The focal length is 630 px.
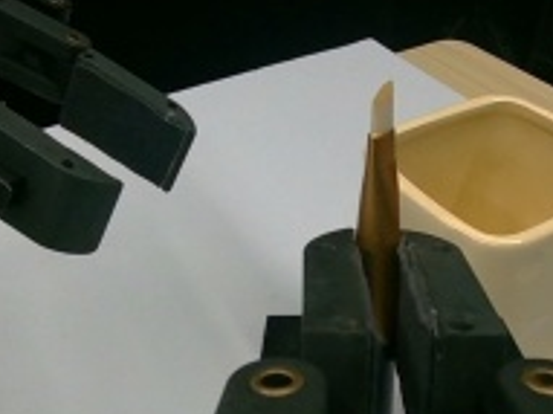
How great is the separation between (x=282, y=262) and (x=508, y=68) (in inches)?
13.28

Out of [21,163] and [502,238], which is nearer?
[21,163]

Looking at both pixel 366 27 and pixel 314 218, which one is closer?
pixel 314 218

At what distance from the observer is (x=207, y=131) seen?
0.479 m

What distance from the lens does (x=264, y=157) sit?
0.445 metres

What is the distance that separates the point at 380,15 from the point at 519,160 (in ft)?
3.738

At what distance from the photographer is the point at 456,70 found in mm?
571

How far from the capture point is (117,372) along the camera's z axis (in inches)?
12.06

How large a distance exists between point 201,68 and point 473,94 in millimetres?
710

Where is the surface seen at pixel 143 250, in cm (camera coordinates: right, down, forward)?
(-7.8, 2.6, 37.7)

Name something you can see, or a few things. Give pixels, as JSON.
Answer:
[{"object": "thin pen-like stick", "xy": [377, 183]}]

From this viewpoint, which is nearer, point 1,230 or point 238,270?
point 238,270

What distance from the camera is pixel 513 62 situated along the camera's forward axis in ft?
5.006

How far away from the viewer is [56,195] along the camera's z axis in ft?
0.469

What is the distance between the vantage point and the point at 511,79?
21.78 inches

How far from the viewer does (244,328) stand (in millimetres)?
321

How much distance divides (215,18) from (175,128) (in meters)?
1.002

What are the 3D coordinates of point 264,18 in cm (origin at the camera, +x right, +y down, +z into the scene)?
(-1.9, -34.4, 118.3)
